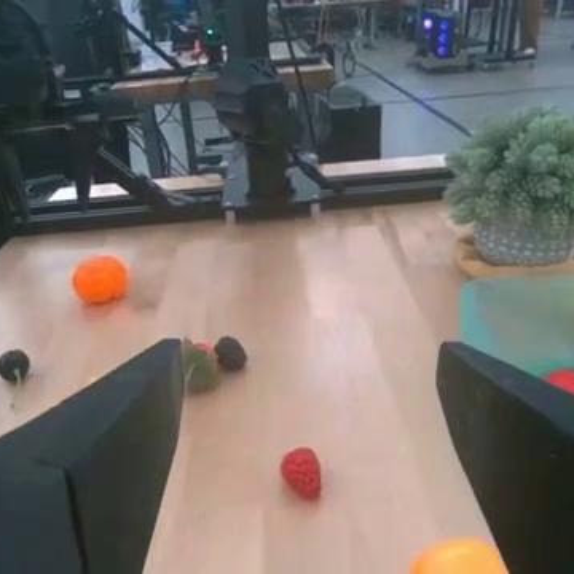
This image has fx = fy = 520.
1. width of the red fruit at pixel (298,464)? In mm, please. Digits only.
23
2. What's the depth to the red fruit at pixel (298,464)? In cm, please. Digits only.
29.8
